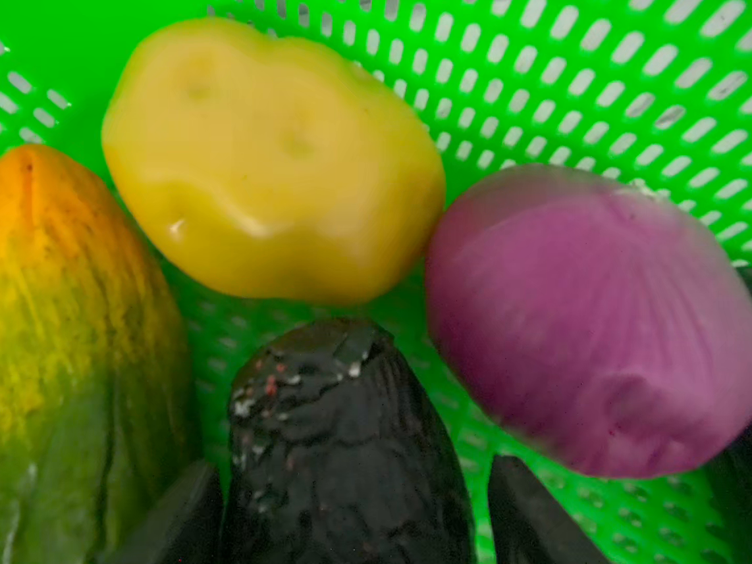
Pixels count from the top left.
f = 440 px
After mirroring the image left-to-right, is the green basket at column 706, row 22 on the right or left side?
Options: left | right
left
In an unaltered print of this photo, which half, left or right, should you tell a friend to check for the part of the green basket at column 706, row 22?
Options: right | left
right
